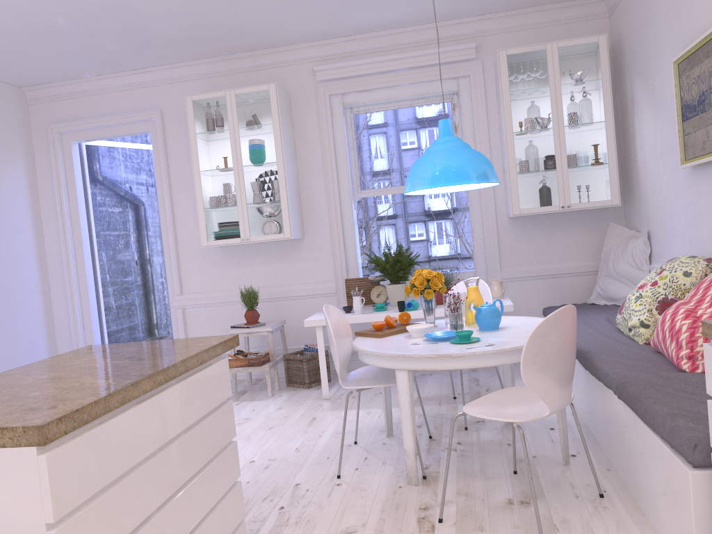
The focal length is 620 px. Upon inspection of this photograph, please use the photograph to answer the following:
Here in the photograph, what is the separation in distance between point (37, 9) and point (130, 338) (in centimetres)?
341

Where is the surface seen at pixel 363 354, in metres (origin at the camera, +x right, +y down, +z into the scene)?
(0.04, 0.44, 3.09)

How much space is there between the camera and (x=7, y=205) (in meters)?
5.57

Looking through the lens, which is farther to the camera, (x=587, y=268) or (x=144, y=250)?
(x=144, y=250)

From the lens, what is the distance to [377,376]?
10.9 ft

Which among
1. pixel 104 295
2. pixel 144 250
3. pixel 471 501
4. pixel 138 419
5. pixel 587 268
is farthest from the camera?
pixel 144 250

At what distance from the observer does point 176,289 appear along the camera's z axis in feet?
19.0

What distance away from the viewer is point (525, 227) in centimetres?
524

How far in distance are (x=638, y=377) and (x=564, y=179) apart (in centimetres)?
252

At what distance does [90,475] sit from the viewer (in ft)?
4.74

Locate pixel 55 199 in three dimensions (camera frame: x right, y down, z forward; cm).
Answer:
(-287, -65, 591)

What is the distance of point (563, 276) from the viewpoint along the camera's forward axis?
17.1 feet

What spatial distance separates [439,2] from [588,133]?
152 cm

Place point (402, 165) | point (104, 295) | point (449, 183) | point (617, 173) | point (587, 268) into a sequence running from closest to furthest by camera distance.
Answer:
1. point (449, 183)
2. point (617, 173)
3. point (587, 268)
4. point (402, 165)
5. point (104, 295)

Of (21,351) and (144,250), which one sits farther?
(144,250)

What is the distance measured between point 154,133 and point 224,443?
430 cm

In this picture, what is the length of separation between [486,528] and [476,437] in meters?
1.09

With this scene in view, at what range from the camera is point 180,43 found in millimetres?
5094

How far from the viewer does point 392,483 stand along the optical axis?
293cm

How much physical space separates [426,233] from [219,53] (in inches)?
164

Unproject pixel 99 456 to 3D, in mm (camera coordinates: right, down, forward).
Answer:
(-619, 456, 1485)

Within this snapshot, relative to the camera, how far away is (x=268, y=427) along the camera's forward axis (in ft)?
13.3

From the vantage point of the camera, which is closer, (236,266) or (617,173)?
(617,173)
